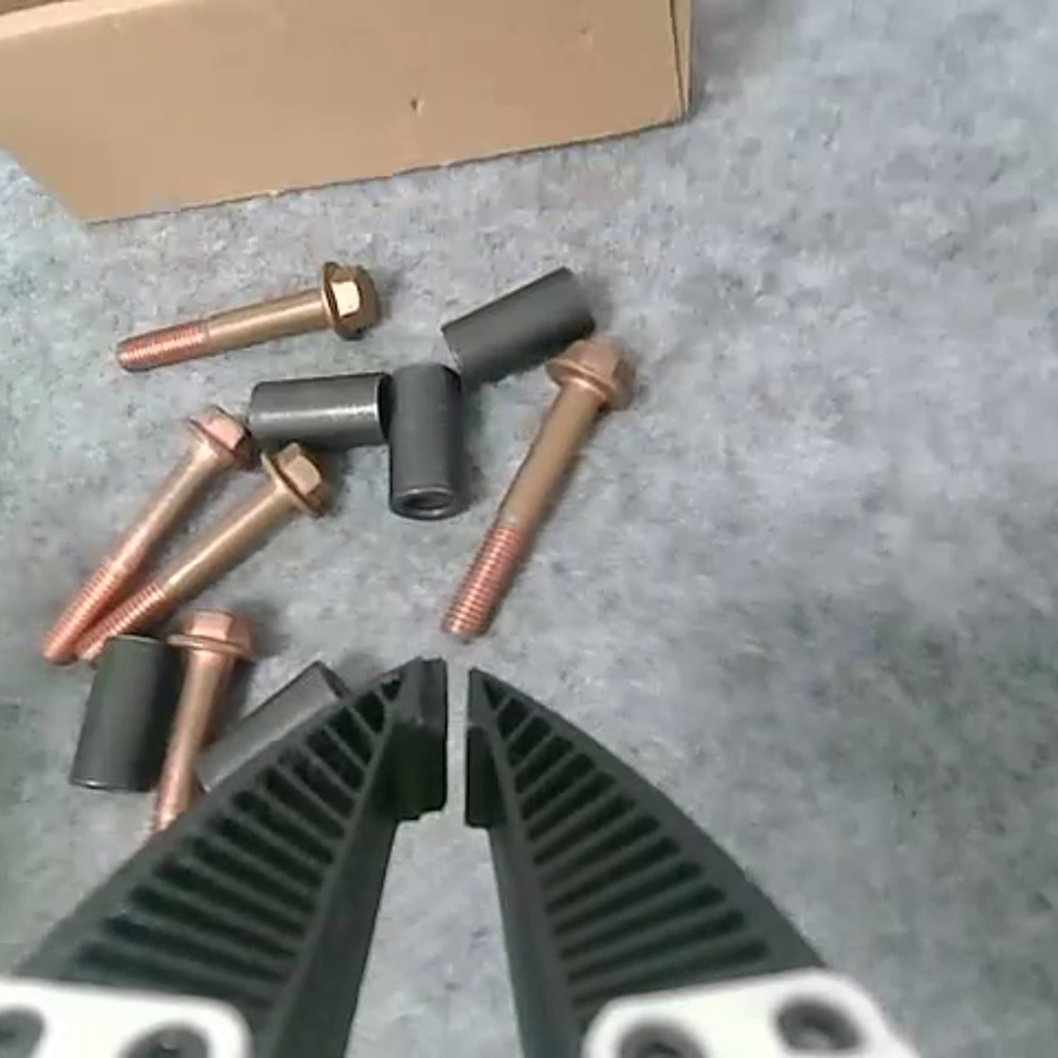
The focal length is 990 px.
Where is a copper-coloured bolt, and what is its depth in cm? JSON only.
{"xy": [594, 375], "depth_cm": 22.9}
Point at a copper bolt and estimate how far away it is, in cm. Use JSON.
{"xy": [344, 303], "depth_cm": 25.3}
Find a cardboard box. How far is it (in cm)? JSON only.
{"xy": [137, 104], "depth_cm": 25.1}
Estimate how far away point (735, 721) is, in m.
0.21
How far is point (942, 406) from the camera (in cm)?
22.1
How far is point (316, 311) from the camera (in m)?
0.26
